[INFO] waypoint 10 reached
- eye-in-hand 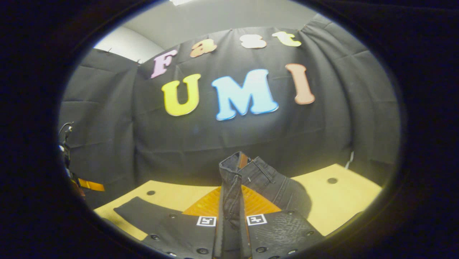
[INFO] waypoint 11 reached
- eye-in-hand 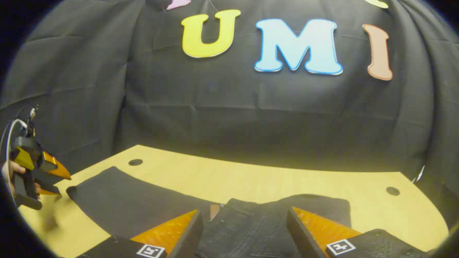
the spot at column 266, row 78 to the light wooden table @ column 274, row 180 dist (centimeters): 45.2
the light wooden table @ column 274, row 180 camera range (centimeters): 43.6
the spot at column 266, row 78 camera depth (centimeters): 63.8
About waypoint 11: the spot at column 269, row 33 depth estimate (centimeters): 60.0
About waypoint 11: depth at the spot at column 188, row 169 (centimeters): 51.9
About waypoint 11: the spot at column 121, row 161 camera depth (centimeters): 55.5
